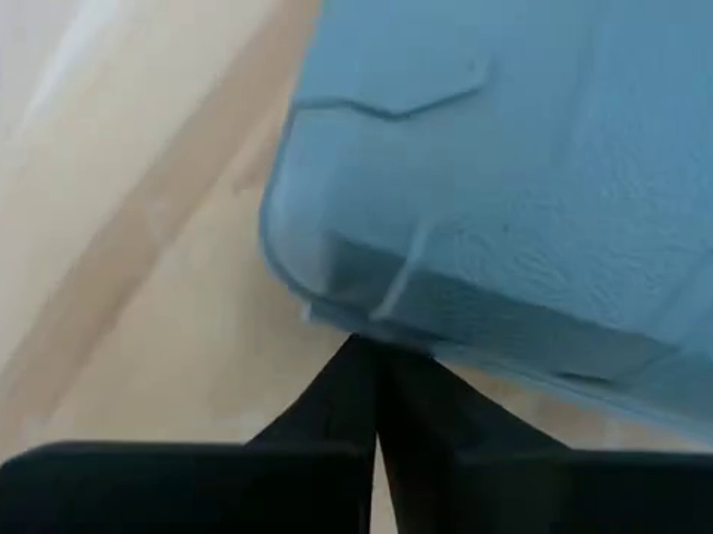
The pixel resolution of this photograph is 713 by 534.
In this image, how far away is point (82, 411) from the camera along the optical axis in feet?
0.34

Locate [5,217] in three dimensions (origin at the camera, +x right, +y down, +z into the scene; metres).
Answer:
(-0.080, -0.011, 0.103)

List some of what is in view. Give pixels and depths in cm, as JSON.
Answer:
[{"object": "case", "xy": [550, 193], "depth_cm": 8.1}]

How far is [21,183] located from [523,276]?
0.11 m

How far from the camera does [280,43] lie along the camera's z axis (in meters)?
0.12

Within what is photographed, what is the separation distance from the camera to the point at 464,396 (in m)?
0.07

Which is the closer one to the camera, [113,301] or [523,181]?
[523,181]

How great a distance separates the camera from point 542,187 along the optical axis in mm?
81

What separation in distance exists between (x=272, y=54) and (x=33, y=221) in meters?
0.07

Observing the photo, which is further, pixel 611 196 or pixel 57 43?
pixel 57 43

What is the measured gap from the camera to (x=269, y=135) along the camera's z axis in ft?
0.37

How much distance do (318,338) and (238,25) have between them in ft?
0.25

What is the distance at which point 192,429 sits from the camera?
0.11 metres

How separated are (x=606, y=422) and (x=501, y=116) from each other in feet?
0.26

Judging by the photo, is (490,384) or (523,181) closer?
(523,181)

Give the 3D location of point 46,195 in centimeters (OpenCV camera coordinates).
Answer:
(-7.1, -1.7, 10.5)

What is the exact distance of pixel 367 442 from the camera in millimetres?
63

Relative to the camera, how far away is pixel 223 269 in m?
0.11
